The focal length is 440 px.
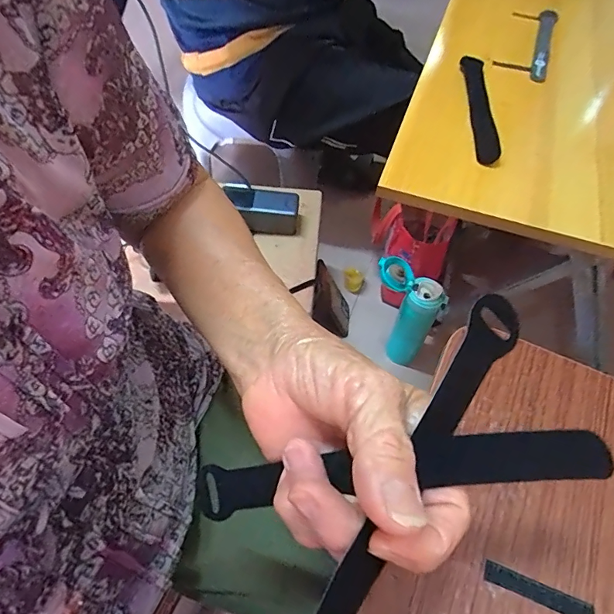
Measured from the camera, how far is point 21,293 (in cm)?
18.5

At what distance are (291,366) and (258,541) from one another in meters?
0.191

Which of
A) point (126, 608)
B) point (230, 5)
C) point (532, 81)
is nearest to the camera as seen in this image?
point (126, 608)

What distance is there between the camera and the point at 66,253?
0.202 metres

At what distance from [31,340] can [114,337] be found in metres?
0.046

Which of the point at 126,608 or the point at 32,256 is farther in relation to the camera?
the point at 126,608

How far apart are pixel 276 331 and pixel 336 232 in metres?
1.179

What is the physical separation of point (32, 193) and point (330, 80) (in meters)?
0.653

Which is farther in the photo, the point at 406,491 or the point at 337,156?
the point at 337,156

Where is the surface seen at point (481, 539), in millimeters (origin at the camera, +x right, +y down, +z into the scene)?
(95, 126, 240)

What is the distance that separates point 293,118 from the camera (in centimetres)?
73.8

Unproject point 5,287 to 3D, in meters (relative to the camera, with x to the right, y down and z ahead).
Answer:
(-0.120, -0.008, 0.180)

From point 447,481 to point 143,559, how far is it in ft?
0.681

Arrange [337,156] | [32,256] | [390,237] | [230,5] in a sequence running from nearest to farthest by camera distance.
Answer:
[32,256] → [230,5] → [390,237] → [337,156]

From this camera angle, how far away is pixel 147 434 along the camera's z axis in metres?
0.285

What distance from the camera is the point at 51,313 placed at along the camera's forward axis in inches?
7.74

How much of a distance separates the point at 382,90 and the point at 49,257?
67.0 centimetres

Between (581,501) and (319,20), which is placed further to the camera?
(319,20)

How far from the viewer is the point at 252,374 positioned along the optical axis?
8.61 inches

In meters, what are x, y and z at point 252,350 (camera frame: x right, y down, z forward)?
(-0.027, 0.022, 0.223)

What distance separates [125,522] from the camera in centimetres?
26.5

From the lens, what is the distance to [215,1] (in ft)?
2.269

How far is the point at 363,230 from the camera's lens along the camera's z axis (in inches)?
51.58
